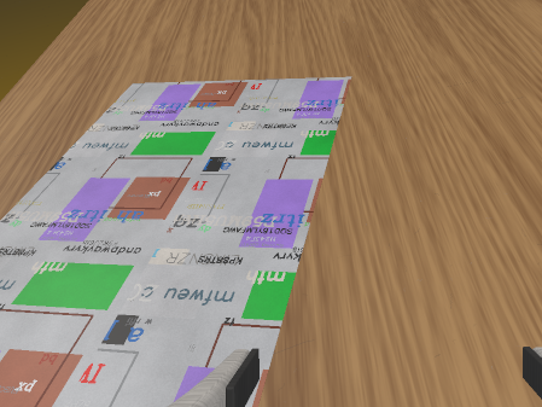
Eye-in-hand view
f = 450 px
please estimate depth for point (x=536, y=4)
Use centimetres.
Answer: Depth: 41.9cm.
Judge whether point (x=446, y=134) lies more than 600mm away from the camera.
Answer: no
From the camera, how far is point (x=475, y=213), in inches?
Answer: That's 9.4in.
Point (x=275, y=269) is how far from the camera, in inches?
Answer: I'd estimate 9.6in.
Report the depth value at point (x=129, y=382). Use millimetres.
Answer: It's about 217mm away.
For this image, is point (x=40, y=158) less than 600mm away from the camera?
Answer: yes
